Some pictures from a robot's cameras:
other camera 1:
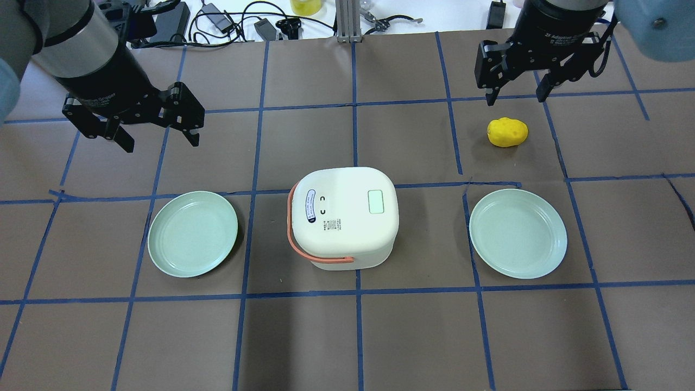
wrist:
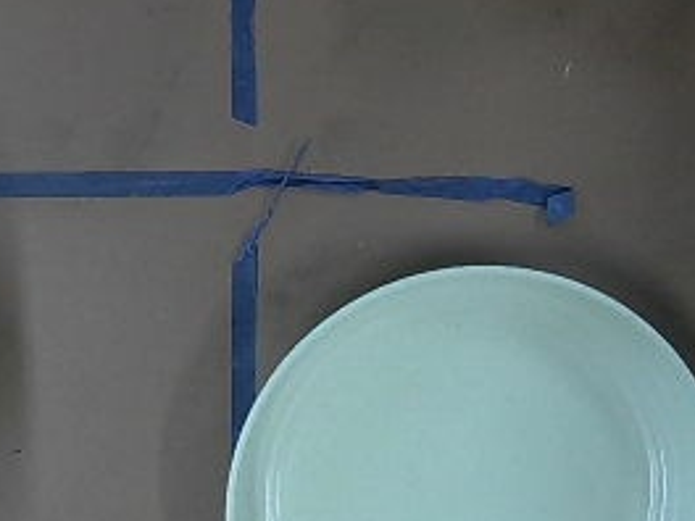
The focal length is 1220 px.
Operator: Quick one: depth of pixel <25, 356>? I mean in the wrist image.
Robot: 490 mm
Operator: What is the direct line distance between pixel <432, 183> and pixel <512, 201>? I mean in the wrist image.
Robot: 33 mm
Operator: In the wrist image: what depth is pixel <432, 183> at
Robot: 502 mm
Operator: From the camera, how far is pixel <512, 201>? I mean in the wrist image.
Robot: 508 mm
